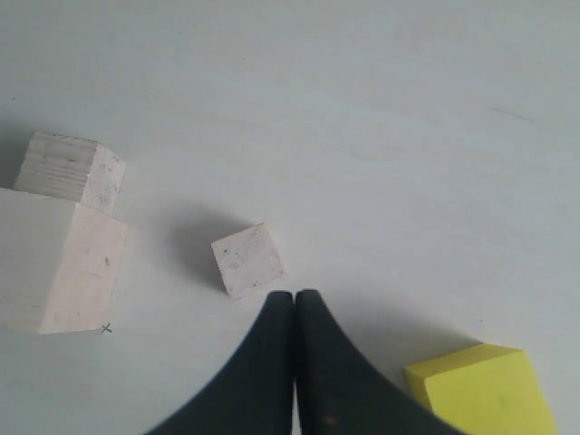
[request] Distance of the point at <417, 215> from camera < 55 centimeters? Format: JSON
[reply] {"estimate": true}
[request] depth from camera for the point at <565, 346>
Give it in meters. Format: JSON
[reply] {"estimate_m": 0.311}
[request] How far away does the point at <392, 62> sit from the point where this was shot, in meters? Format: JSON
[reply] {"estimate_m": 0.372}
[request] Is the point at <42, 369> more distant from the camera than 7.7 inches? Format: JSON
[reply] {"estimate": true}
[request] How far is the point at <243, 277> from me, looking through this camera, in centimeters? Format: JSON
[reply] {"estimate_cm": 29.4}
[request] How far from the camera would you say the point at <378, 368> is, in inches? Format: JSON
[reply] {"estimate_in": 12.3}
